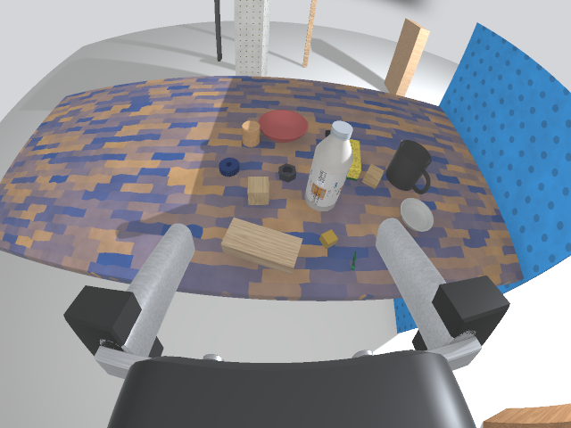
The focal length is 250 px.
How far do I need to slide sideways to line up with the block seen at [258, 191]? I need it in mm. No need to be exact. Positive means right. -42
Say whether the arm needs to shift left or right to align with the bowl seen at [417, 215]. right
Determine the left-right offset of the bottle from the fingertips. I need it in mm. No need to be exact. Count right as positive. 69
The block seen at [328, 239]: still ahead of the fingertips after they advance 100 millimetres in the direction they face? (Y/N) Y
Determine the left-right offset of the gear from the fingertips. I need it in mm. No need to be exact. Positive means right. -106
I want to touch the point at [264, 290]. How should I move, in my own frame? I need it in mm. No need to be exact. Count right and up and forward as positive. (-29, -199, 168)
